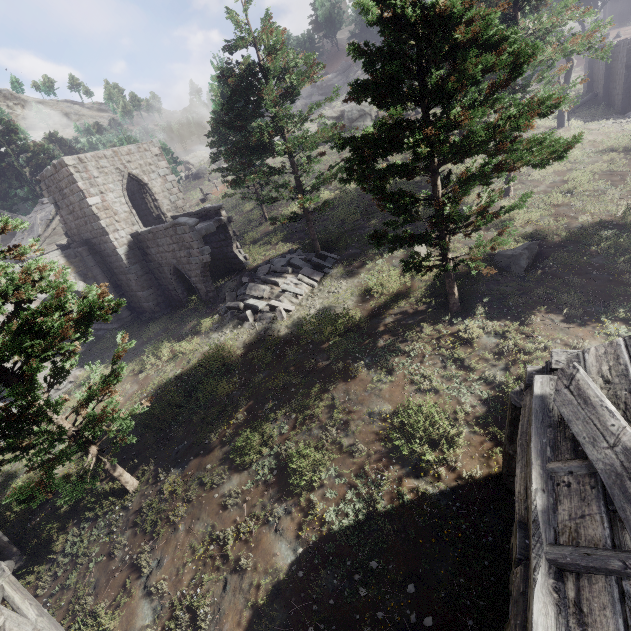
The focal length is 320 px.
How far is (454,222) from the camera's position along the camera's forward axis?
8.26 meters

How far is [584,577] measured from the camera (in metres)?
2.56

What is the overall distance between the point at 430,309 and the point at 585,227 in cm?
807

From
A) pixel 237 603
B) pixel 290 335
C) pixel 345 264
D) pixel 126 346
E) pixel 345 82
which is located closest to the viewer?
pixel 237 603

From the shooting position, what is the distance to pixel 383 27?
753 cm

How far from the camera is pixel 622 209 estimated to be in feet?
43.7

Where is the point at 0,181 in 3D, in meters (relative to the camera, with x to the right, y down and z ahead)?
(-40.67, -17.29, 41.22)

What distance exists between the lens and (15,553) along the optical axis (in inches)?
377

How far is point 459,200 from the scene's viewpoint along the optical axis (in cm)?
728

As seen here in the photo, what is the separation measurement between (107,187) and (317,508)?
2009 cm

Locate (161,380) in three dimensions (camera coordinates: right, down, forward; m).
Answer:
(-7.18, 3.03, 14.90)

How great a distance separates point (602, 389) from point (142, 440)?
539 inches

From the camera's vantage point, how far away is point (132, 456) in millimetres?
11472

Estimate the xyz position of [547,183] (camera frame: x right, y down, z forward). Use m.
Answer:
(12.62, -7.18, 17.42)

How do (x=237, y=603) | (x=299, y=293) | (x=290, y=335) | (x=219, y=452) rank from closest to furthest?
(x=237, y=603) → (x=219, y=452) → (x=290, y=335) → (x=299, y=293)

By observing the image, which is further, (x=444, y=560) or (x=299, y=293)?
(x=299, y=293)

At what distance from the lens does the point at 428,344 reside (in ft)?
34.0

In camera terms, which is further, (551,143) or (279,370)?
(279,370)

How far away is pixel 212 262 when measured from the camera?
2208cm

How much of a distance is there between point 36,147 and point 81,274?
37.0 meters

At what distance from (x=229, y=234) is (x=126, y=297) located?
867 centimetres

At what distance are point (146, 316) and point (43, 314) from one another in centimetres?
1542
